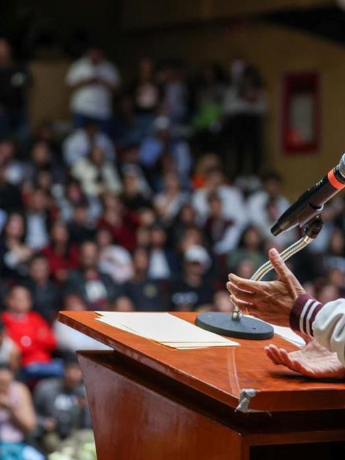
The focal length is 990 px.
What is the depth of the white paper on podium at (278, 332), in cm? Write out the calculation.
Opposite edges: (244, 314), (303, 345)
Physical span ≈ 13.3 cm
Span in pixels = sqrt((303 - 244)^2 + (345 - 314)^2) = 67 px
Distance = focal length * physical span / span in pixels = 990 * 13.3 / 67 = 196.5 cm
